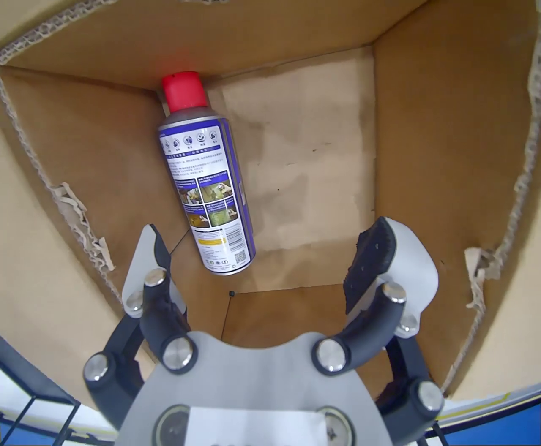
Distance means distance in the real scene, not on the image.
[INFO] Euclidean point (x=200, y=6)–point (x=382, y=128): 18.3 centimetres
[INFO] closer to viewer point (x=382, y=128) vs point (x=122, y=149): Point (x=122, y=149)
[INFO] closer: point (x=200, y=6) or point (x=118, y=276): Point (x=200, y=6)
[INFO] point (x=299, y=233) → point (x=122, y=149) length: 20.9 centimetres
